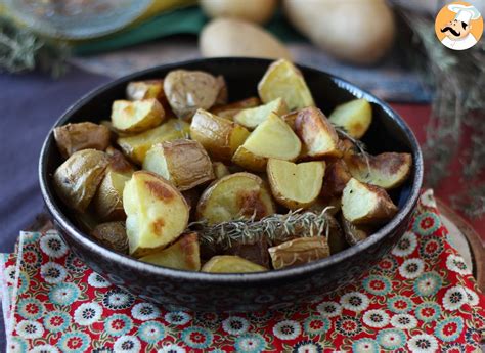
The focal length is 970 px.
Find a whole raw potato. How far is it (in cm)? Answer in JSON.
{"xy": [239, 40], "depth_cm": 94.2}
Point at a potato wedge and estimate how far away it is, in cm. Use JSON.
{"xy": [152, 213], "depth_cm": 58.2}
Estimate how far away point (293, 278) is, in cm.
56.2
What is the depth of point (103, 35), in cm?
103.5
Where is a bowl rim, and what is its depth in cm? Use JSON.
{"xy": [228, 278], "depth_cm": 55.5}
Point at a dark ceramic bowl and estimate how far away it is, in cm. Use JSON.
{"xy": [241, 282], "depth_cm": 55.7}
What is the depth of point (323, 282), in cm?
57.8
